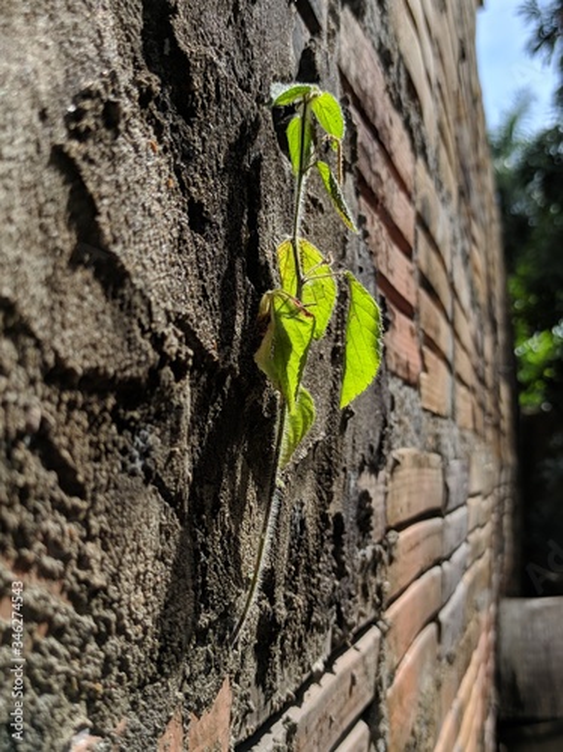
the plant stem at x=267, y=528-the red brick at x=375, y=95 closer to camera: plant stem
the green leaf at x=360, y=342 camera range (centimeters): 47.8
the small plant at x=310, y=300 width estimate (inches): 1.5
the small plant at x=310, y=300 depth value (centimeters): 45.5
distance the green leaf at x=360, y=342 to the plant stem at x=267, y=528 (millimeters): 80
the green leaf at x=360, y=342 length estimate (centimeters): 4.6
